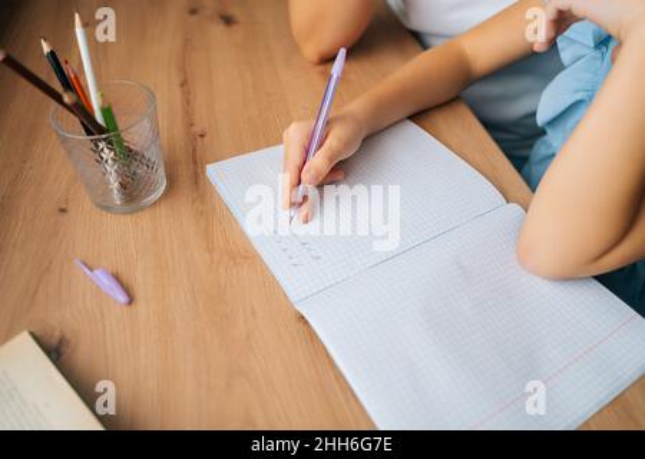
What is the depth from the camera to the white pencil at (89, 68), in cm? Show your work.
Edges: (76, 12), (101, 125)
True span across the line of sight ≈ 11.0 cm
Apparent span = sqrt((101 - 76)^2 + (125 - 12)^2) = 116 px
Focal length ≈ 520 px
Depth = focal length * true span / apparent span = 520 * 11.0 / 116 = 49.3 cm
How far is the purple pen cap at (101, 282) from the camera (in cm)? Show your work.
Edges: (77, 258), (128, 304)
True span across the line of sight ≈ 6.7 cm
Apparent span = sqrt((128 - 77)^2 + (304 - 258)^2) = 69 px
Depth = focal length * true span / apparent span = 520 * 6.7 / 69 = 50.5 cm
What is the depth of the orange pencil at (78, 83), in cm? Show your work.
Edges: (65, 59), (91, 114)
True span across the line of sight ≈ 6.1 cm
Apparent span = sqrt((91 - 65)^2 + (114 - 59)^2) = 61 px
Depth = focal length * true span / apparent span = 520 * 6.1 / 61 = 52.0 cm
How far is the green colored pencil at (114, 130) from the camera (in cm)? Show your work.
Edges: (101, 94), (126, 158)
True span across the line of sight ≈ 7.0 cm
Apparent span = sqrt((126 - 101)^2 + (158 - 94)^2) = 69 px
Depth = focal length * true span / apparent span = 520 * 7.0 / 69 = 52.8 cm
